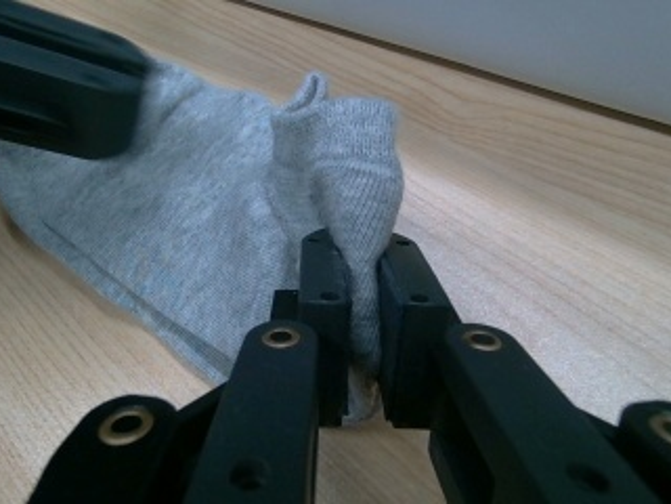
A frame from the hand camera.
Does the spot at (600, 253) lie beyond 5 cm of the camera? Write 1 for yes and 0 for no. 1
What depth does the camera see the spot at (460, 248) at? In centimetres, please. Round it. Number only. 13
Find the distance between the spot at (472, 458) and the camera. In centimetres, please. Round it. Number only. 7
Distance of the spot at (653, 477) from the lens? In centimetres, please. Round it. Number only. 6
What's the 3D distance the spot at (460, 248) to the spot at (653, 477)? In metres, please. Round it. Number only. 0.08
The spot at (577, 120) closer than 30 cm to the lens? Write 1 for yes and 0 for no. 1
